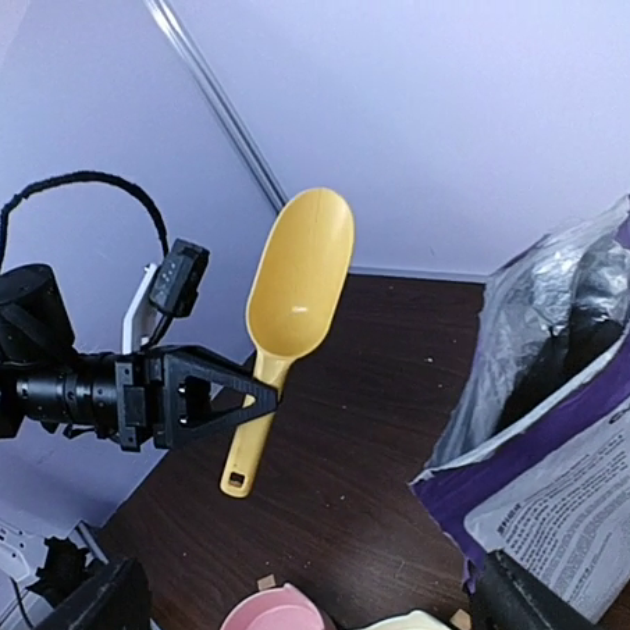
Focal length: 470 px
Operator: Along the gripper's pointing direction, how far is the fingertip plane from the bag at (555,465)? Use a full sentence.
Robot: For the fingertips to be even with the bag at (555,465), the arm must advance 10.0 cm.
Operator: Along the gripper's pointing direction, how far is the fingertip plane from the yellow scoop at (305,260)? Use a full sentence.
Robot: For the fingertips to be even with the yellow scoop at (305,260), the arm must advance 26.1 cm.
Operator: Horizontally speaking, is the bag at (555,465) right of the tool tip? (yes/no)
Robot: Yes
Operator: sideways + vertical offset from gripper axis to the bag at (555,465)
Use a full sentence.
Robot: The gripper should go 12.4 cm to the right and 5.7 cm down.
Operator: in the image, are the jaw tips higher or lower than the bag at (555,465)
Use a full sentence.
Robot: The jaw tips are lower in the image.
